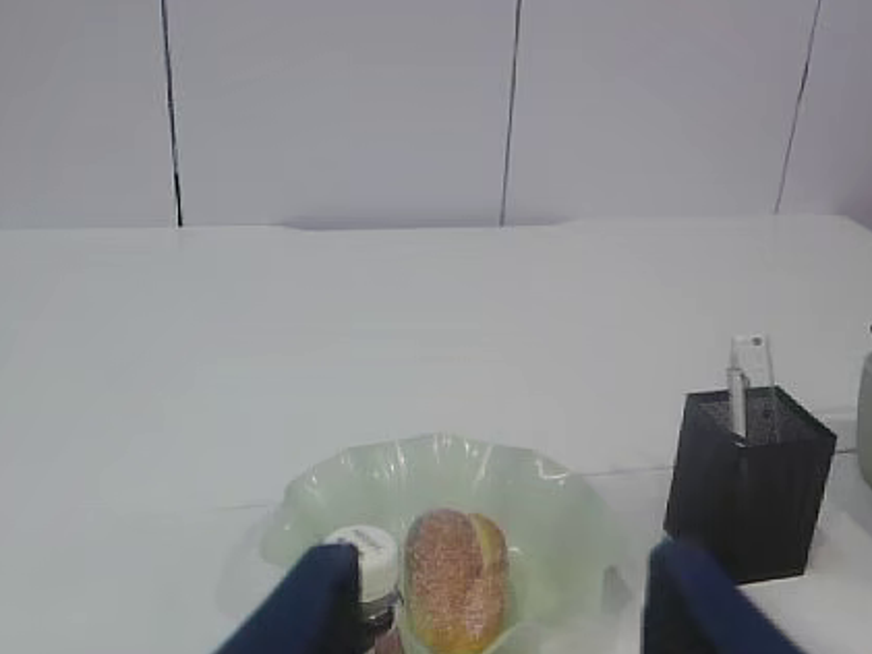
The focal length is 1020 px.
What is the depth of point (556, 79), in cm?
126.0
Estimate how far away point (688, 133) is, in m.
1.34
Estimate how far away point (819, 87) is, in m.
1.36
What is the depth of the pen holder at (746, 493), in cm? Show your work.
True size ≈ 9.4 cm
Opposite edges: (677, 468), (821, 497)
Apparent size = √((821 − 677)² + (497 − 468)²) = 147 px
Distance from the camera = focal length × true size / apparent size = 1020 × 9.4 / 147 = 65.2 cm
